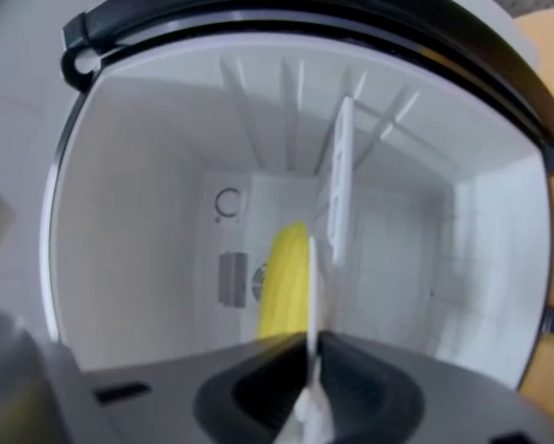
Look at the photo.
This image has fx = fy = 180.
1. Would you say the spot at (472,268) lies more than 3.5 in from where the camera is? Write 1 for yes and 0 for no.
1
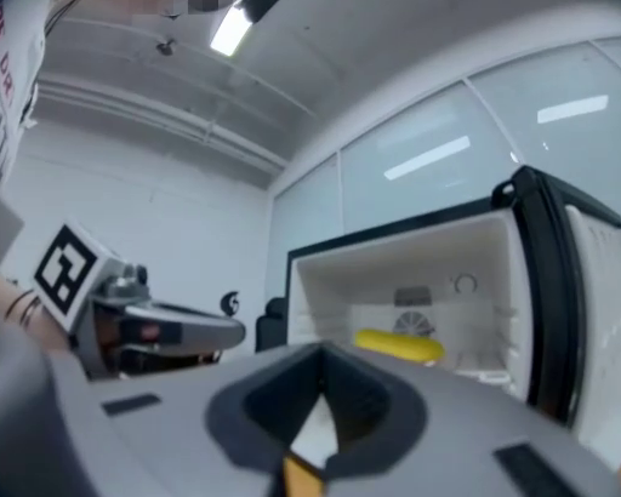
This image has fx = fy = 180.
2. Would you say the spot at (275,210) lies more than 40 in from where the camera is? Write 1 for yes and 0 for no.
1
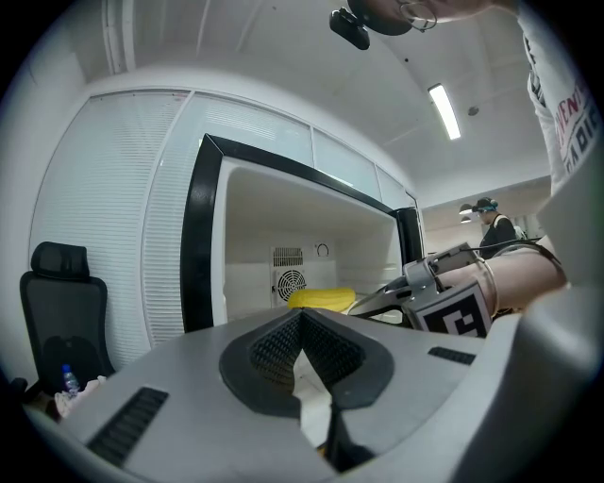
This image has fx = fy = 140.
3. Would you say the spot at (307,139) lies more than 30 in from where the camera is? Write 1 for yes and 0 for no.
1
